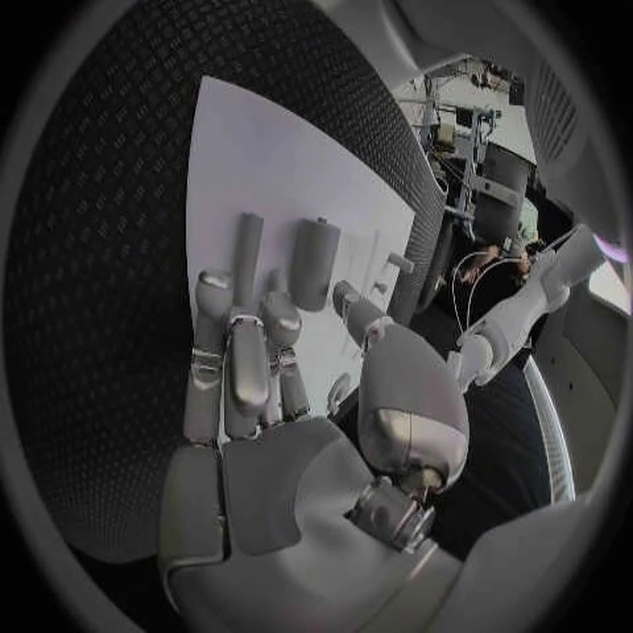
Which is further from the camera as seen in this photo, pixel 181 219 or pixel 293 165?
pixel 293 165

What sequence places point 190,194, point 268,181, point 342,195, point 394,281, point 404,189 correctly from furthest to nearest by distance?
point 394,281, point 404,189, point 342,195, point 268,181, point 190,194

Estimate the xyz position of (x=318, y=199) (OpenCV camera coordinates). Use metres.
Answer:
(0.006, -0.081, 0.143)

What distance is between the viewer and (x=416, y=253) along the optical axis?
1.395ft

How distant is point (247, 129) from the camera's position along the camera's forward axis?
84 millimetres

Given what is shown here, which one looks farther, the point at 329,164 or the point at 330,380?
the point at 330,380

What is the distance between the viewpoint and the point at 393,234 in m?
0.27

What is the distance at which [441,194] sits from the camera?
1.398ft

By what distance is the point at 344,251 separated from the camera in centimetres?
19.5

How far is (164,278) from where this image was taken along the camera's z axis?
8.8cm

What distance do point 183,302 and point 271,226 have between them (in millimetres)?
77

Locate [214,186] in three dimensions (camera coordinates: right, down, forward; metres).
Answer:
(-0.058, -0.062, 0.086)

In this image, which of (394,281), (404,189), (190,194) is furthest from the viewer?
(394,281)

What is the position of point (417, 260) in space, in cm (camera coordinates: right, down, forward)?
(31.4, -13.0, 46.0)

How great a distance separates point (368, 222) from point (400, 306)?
359 mm

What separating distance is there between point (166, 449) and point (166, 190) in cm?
18.6

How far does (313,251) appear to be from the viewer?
0.425 feet

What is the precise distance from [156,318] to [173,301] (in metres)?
0.02

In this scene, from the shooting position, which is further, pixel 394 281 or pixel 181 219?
pixel 394 281

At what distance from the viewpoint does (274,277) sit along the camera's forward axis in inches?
5.71

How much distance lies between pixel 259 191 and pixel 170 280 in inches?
2.97

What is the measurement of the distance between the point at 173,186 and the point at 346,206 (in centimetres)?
15.4

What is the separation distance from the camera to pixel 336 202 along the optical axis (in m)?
0.16
